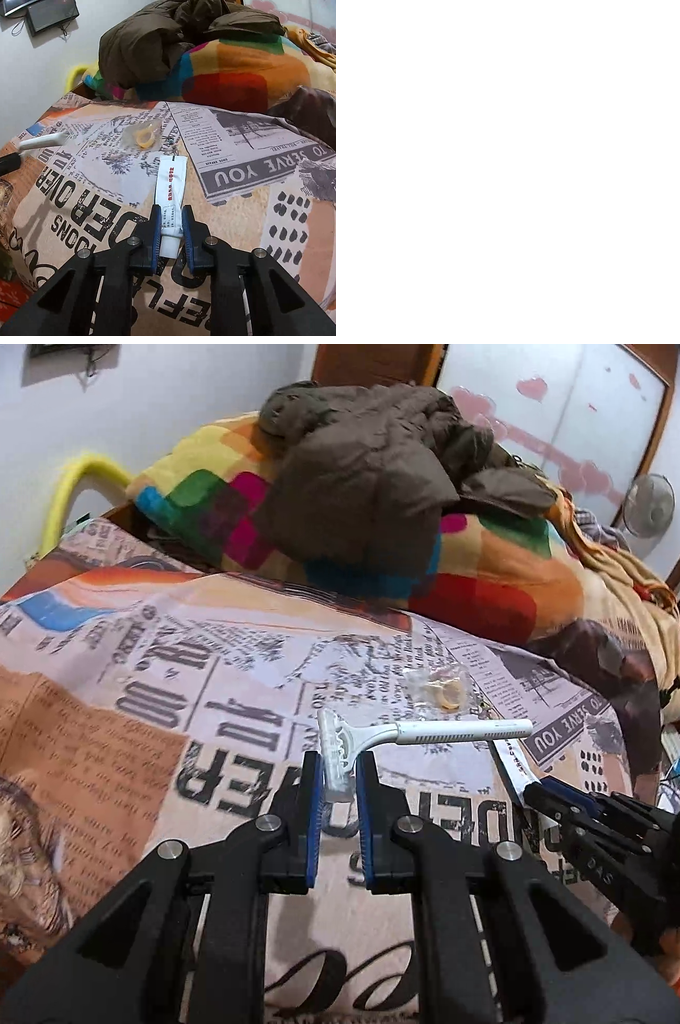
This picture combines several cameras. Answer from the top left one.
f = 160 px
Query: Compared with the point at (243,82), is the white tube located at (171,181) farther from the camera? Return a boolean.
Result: False
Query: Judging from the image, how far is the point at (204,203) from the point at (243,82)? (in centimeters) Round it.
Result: My estimate is 23 centimeters.
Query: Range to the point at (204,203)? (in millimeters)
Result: That's 133 millimeters.
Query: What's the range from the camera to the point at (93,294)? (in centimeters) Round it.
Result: 5 centimeters or so.
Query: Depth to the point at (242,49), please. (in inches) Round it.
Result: Looks like 9 inches.
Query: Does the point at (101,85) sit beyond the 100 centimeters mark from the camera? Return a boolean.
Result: False
